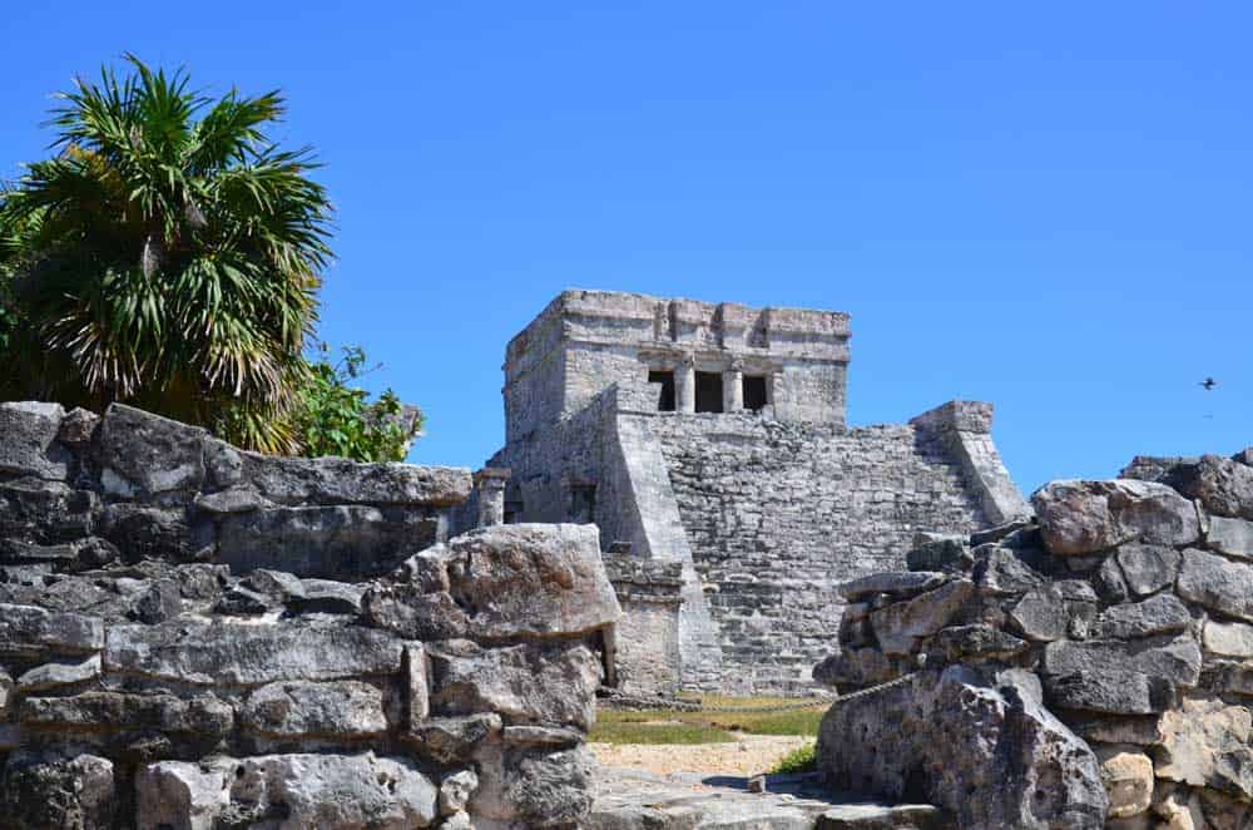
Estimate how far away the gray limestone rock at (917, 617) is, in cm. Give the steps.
Endpoints: (875, 638), (974, 588)
True size ~ 42.1 cm
Apparent size = sqrt((974 - 875)**2 + (638 - 588)**2) = 111 px
Focal length ~ 1370 px
Depth = focal length * true size / apparent size = 1370 * 42.1 / 111 = 519.6 cm
